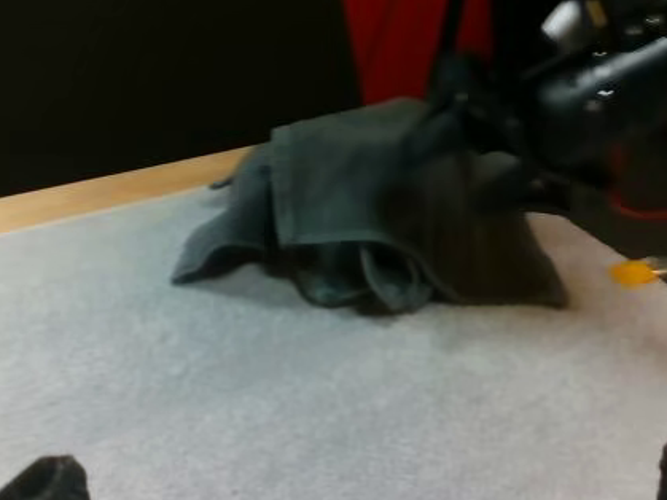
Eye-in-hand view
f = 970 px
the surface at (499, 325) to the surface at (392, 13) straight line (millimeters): 788
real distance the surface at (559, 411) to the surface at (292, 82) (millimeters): 768
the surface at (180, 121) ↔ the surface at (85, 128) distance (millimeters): 128
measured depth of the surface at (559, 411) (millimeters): 659
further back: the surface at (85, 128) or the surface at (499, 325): surface at (85, 128)
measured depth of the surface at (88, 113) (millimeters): 1151
